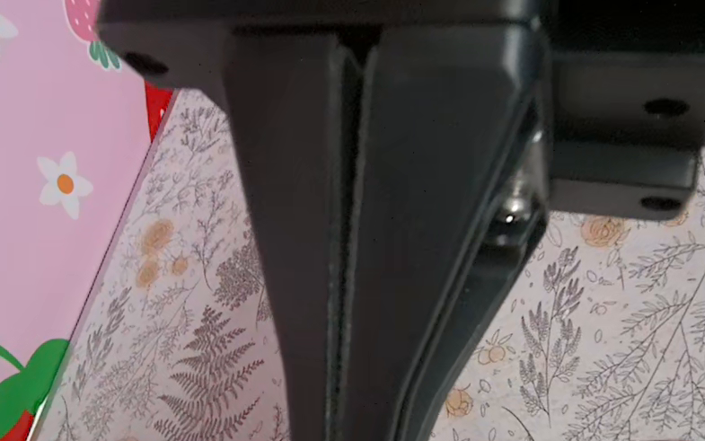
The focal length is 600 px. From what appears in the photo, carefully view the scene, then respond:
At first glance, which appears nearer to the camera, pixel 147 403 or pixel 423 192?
pixel 423 192

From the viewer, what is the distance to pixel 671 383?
1.066ft

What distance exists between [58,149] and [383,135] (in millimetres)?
627

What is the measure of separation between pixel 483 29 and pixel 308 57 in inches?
0.95

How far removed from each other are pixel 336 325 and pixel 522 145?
0.116ft

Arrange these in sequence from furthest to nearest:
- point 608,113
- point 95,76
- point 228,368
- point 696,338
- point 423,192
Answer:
point 95,76
point 228,368
point 696,338
point 608,113
point 423,192

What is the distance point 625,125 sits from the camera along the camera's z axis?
111mm

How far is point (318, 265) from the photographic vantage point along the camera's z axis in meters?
0.088

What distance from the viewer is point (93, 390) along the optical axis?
52.5 centimetres

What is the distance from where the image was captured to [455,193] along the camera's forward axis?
0.081 metres

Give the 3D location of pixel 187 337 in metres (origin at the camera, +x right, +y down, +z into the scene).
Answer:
(-0.142, 0.096, 0.510)

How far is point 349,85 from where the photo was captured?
8.9 cm

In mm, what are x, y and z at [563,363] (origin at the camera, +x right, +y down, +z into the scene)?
(128, 83, 357)

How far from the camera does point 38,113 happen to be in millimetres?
617

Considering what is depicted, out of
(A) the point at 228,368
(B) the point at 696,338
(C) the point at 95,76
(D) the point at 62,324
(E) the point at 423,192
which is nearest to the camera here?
(E) the point at 423,192

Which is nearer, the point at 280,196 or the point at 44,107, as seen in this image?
the point at 280,196

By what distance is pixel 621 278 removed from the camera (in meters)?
0.372

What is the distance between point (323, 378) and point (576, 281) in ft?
1.085

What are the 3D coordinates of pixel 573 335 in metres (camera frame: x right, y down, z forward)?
(0.136, 0.068, 0.365)

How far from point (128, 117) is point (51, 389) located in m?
0.299

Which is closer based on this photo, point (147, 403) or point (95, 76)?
point (147, 403)

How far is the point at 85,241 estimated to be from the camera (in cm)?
64.0
